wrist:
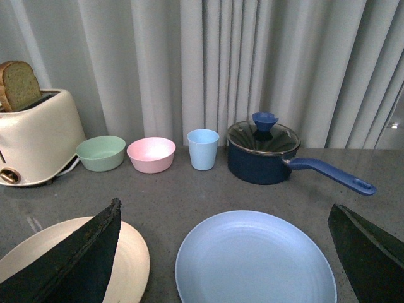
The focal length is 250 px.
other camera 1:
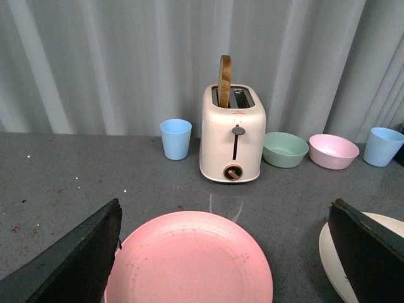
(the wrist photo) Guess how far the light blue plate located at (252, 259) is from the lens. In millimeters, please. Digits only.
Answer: 396
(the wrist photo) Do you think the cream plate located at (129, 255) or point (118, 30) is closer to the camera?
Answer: cream plate located at (129, 255)
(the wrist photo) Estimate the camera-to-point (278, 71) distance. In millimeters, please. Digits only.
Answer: 651
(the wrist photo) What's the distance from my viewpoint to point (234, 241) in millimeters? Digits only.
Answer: 427
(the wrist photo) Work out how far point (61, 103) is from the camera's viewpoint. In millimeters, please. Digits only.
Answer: 590
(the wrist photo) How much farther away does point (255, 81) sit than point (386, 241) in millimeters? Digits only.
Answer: 555
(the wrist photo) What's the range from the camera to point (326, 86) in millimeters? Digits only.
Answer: 646
